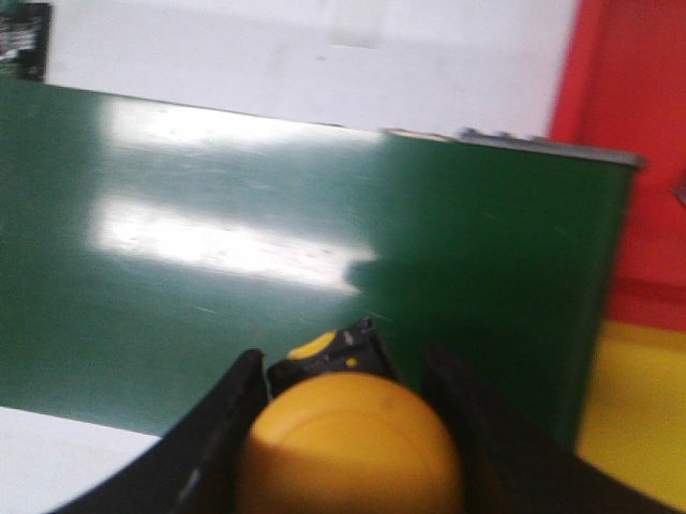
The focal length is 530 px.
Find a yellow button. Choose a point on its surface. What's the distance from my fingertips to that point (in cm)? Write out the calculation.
Where the fingertips would meet: pixel (352, 389), depth ≈ 11.7 cm
Yellow button: pixel (354, 444), depth ≈ 7.9 cm
Ahead = object depth - fingertip depth = 7.9 - 11.7 = -3.8 cm
Right of the fingertips ≈ -0.1 cm
Down from the fingertips ≈ -0.2 cm
Total distance = sqrt(ahead^2 + right^2 + down^2) = sqrt((-3.8)^2 + (-0.1)^2 + (-0.2)^2) = 3.8 cm
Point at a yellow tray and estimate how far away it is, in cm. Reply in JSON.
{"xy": [631, 413], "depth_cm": 27.8}
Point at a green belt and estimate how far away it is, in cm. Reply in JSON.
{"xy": [214, 237], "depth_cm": 23.4}
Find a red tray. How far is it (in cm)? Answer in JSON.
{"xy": [650, 91], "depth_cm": 28.7}
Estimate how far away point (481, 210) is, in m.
0.223
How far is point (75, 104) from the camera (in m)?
0.242
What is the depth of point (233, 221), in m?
0.234
